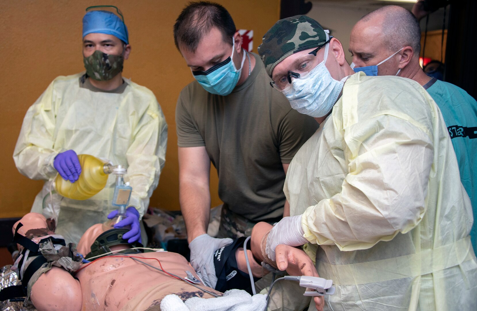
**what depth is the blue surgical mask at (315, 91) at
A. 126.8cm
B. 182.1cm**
A. 126.8cm

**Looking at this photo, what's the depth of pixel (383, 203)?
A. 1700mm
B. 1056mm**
B. 1056mm

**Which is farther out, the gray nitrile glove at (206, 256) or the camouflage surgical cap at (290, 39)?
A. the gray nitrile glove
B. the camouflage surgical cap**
A. the gray nitrile glove

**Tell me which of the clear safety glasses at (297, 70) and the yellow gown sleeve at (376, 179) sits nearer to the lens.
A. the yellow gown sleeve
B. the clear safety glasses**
A. the yellow gown sleeve

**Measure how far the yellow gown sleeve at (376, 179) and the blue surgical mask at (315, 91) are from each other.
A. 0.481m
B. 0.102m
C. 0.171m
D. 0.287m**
D. 0.287m

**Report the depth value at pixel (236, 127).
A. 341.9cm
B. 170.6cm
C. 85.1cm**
B. 170.6cm

